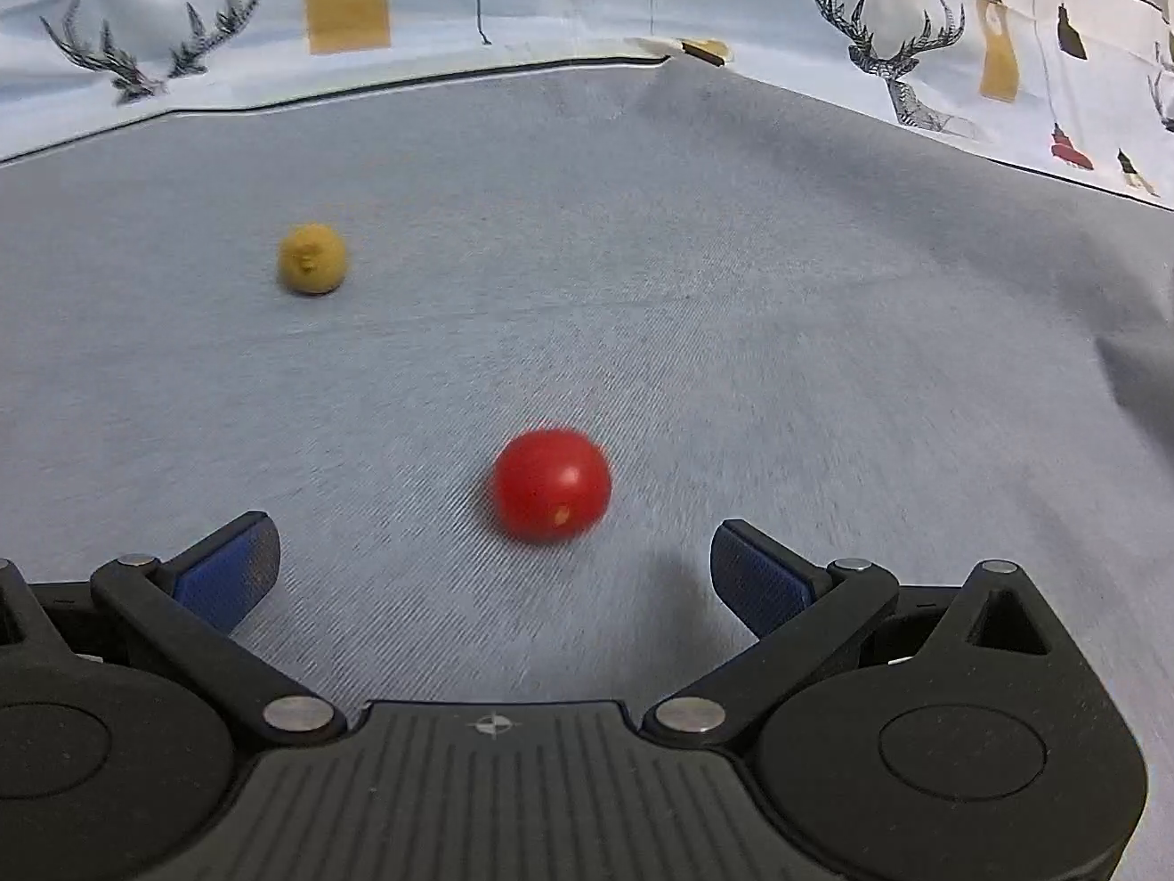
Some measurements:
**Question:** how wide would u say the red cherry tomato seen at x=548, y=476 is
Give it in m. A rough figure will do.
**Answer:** approx. 0.03m

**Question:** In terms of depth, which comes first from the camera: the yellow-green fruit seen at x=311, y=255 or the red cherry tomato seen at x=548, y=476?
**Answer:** the red cherry tomato

